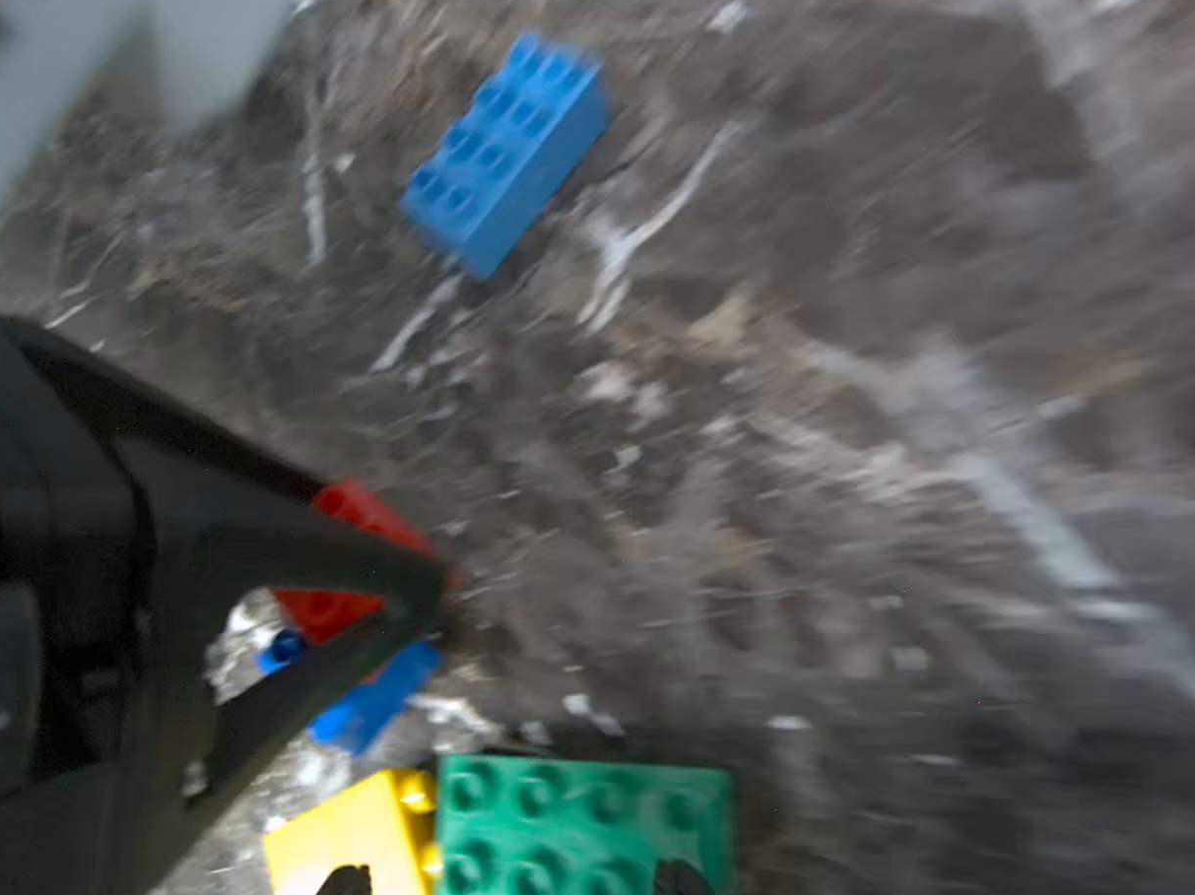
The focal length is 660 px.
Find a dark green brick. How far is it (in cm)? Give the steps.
Pixel: (559, 837)
Opposite edges: (438, 839), (732, 856)
Size in pixels = √((732 - 438)² + (856 - 839)²) = 294 px
Actual size ≈ 6.5 cm
Distance = focal length × actual size / size in pixels = 660 × 6.5 / 294 = 14.6 cm
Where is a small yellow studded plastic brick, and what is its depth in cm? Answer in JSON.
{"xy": [368, 825], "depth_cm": 16.6}
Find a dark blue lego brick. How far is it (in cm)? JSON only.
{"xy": [382, 702], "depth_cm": 16.5}
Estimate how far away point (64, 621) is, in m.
0.078
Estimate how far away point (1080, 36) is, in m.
0.173
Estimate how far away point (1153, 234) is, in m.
0.155
